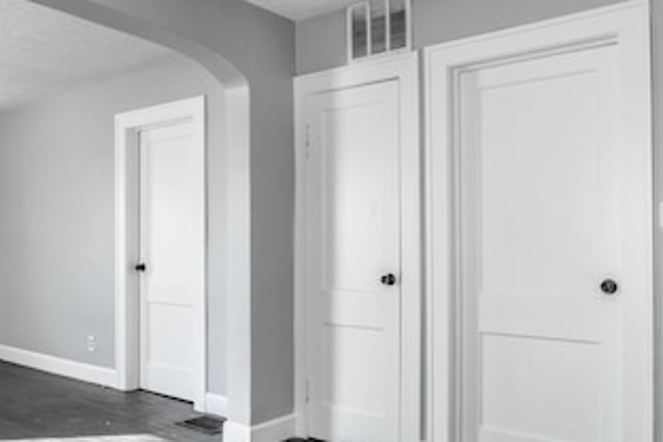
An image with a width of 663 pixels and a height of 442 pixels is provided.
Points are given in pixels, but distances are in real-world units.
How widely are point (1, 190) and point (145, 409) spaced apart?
10.6ft

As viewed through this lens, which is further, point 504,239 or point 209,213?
point 209,213

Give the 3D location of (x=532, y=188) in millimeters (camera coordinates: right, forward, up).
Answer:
(968, 3416, 158)

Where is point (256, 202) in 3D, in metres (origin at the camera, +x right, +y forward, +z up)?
(-0.46, 3.81, 0.11)

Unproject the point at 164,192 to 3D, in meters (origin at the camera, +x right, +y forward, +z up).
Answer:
(-1.32, 4.98, 0.23)

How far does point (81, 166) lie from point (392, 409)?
137 inches

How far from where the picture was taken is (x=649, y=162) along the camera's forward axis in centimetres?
303

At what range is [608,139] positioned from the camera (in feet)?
10.5

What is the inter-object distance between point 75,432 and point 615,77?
3.58m

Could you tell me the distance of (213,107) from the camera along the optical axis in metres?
4.56

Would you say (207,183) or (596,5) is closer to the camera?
(596,5)

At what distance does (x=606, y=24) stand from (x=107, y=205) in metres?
3.83

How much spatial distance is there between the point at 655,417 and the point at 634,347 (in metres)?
0.30

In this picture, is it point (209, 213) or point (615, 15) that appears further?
point (209, 213)

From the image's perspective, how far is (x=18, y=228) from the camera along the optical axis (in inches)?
242

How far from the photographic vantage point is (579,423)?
326cm

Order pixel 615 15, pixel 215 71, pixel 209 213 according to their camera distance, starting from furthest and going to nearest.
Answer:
1. pixel 209 213
2. pixel 215 71
3. pixel 615 15

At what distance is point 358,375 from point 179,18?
223cm

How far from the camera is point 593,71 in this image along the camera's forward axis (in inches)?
128

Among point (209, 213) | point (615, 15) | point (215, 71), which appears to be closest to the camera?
point (615, 15)

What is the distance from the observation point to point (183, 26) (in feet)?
10.8

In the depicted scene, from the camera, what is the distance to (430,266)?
11.7ft

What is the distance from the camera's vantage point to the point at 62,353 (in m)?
5.62
